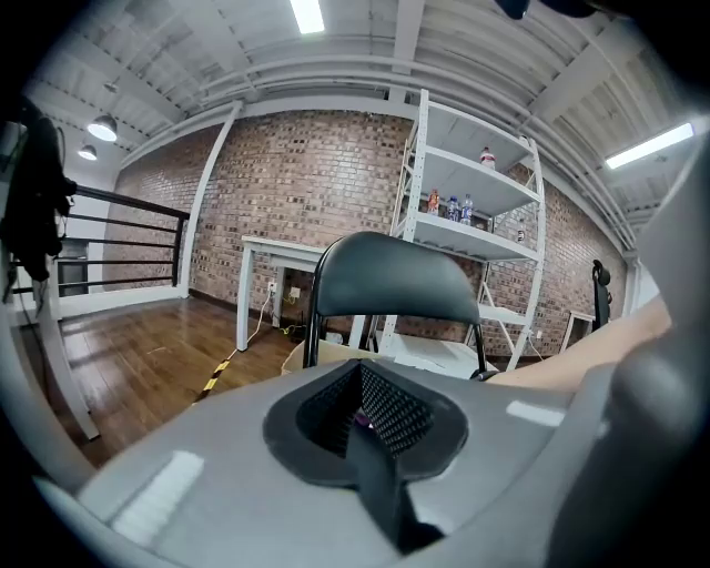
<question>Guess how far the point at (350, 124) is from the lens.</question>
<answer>Roughly 135.3 cm</answer>
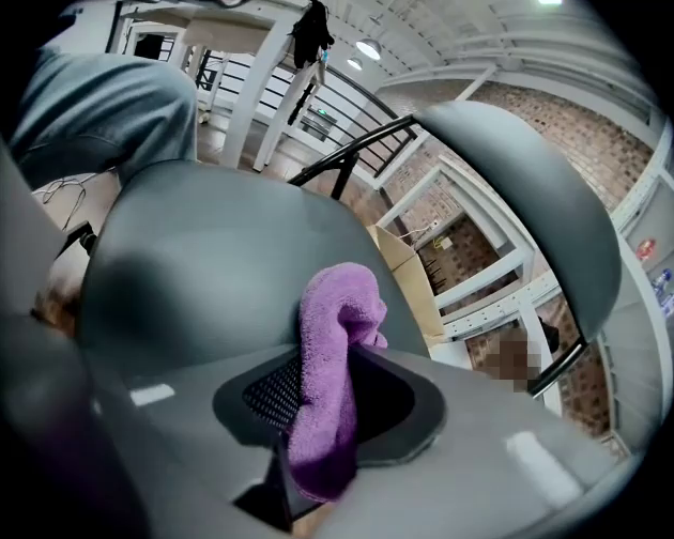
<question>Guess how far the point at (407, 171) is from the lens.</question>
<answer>Roughly 190.8 cm</answer>
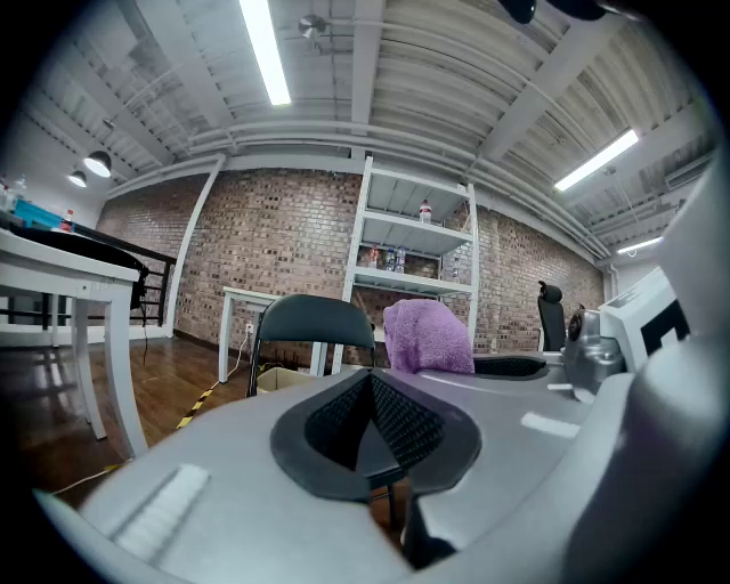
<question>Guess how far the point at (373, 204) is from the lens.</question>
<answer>Roughly 176.1 cm</answer>
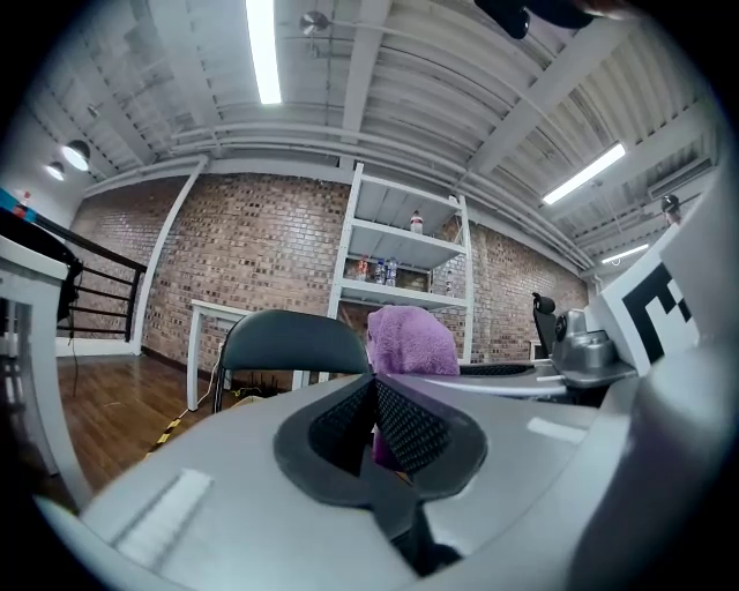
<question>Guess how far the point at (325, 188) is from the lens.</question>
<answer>Roughly 181.5 cm</answer>
